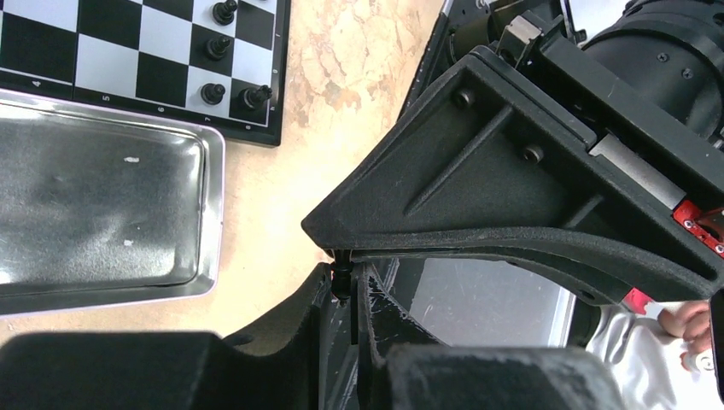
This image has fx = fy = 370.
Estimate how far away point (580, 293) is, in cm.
15.1
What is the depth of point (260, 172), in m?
0.321
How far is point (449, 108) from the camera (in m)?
0.126
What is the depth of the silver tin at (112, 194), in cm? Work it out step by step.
Physical span ~ 12.2 cm
Endpoints: (112, 109), (112, 304)
Apparent span = 304 - 109 = 195 px
Depth = focal length * physical span / apparent span = 370 * 12.2 / 195 = 23.1 cm
